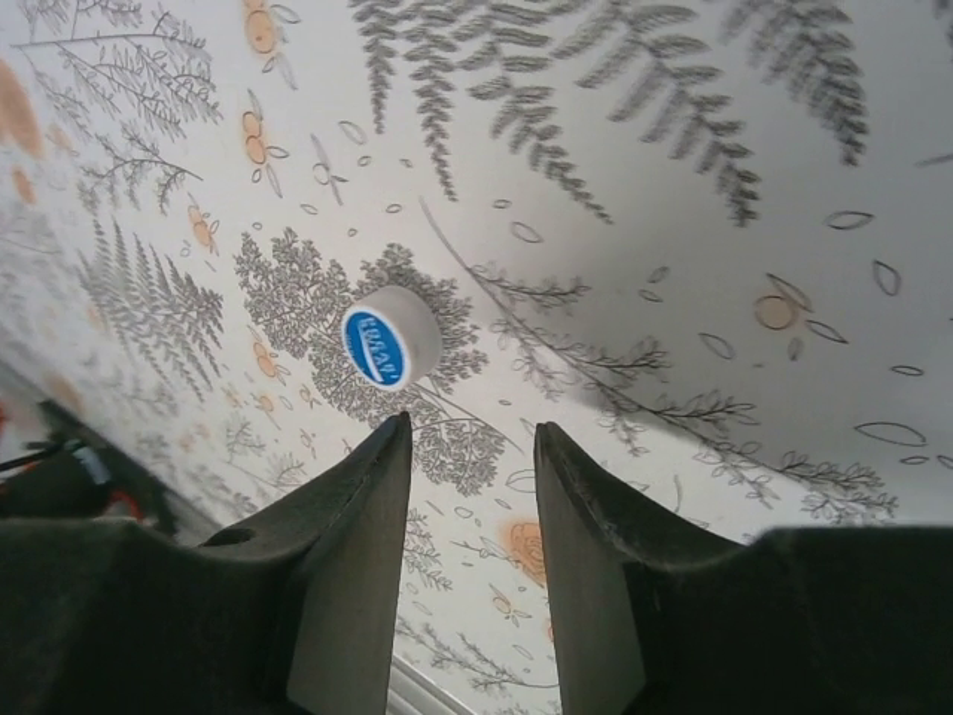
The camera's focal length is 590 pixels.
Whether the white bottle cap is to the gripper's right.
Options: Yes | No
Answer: No
